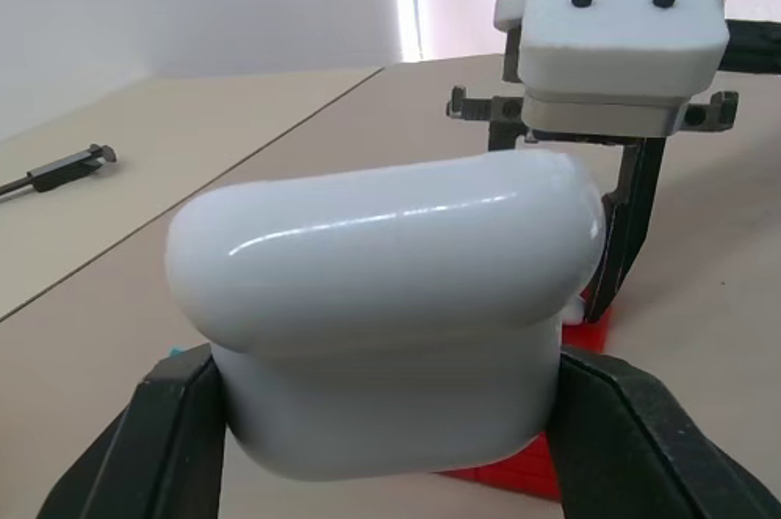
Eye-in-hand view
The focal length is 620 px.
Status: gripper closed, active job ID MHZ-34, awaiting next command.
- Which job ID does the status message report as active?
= MHZ-34
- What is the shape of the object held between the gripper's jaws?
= It is a wide, rounded shape with a bulging top above a slightly narrower lower part.
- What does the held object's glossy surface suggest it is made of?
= Smooth plastic or glazed ceramic
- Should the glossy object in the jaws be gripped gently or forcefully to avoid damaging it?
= Gently
- Would you say the item located at x=388, y=330 is wider than 9 cm?
= no
